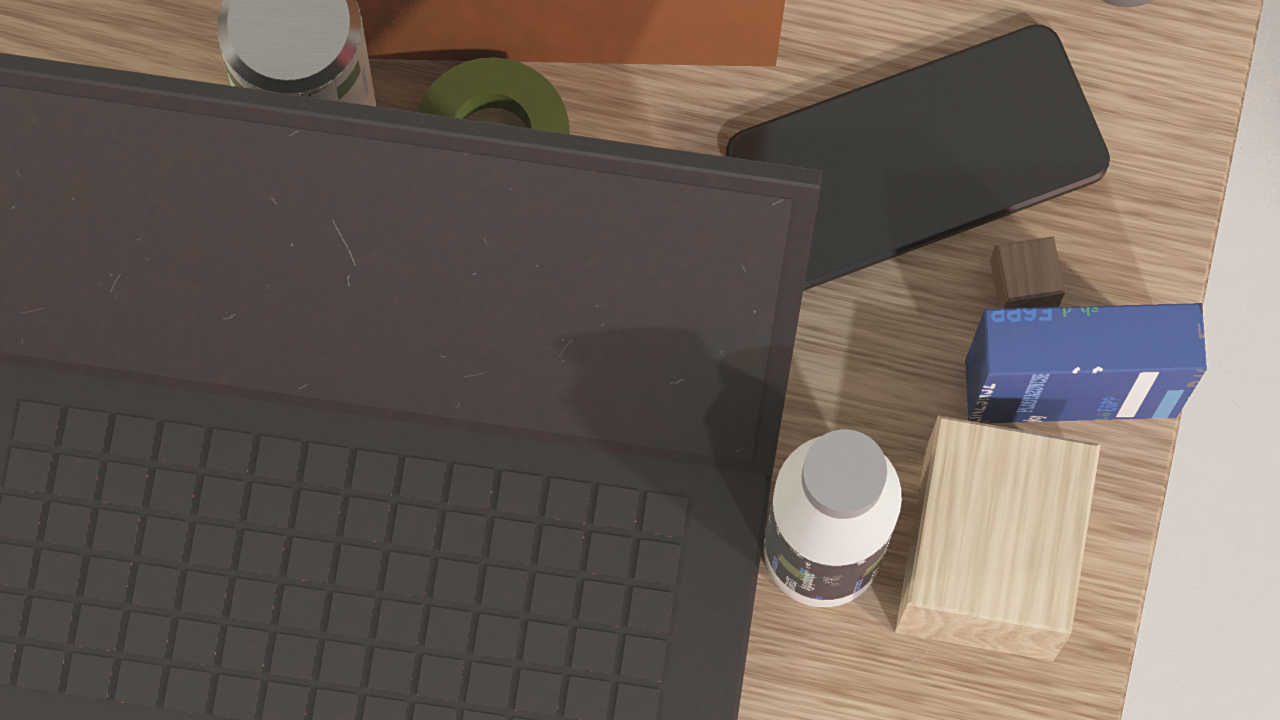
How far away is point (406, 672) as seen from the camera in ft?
4.95

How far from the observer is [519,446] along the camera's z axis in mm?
1532

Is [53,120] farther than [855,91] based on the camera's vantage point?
No

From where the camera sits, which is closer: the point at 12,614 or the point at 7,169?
the point at 7,169

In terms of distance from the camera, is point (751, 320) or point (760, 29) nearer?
point (751, 320)

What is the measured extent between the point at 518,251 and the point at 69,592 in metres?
0.24

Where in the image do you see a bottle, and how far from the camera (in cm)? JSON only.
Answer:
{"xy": [831, 518], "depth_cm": 141.5}

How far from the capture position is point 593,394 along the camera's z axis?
1497 mm

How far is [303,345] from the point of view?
149.5 cm

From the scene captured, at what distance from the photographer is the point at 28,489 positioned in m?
1.52

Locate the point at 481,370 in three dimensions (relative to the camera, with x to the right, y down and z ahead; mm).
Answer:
(-60, 4, 1493)

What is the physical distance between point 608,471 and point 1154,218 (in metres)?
0.24

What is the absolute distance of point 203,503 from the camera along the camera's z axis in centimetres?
152.4

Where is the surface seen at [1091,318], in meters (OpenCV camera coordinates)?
(0.170, -0.016, 1.477)

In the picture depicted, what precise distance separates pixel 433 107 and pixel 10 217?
0.632 ft

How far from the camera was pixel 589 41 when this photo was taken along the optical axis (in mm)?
1558

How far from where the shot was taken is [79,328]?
1.51 m

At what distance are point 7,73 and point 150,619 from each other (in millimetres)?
247
